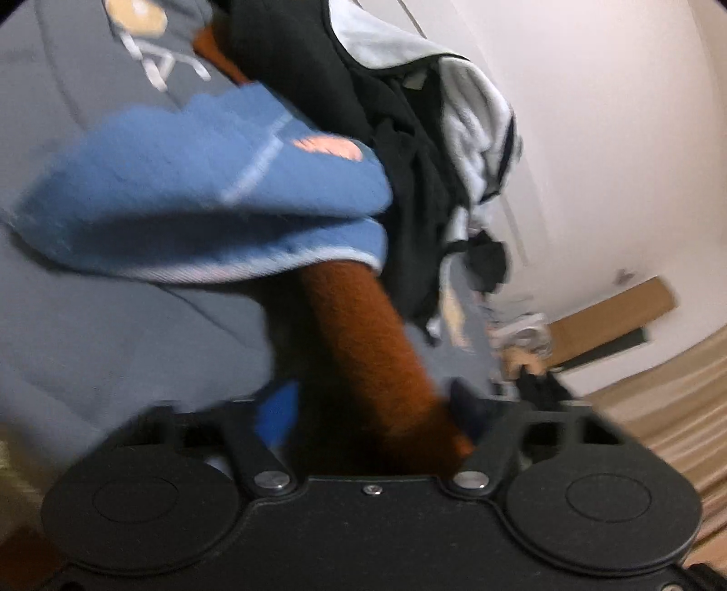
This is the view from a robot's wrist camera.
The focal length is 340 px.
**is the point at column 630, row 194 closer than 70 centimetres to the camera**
No

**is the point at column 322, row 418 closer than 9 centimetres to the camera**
No

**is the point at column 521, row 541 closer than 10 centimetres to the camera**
Yes

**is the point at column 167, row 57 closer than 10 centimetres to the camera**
No

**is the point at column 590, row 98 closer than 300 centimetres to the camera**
Yes

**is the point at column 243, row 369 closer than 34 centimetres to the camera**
Yes

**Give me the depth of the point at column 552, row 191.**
Maybe 158.0 centimetres.

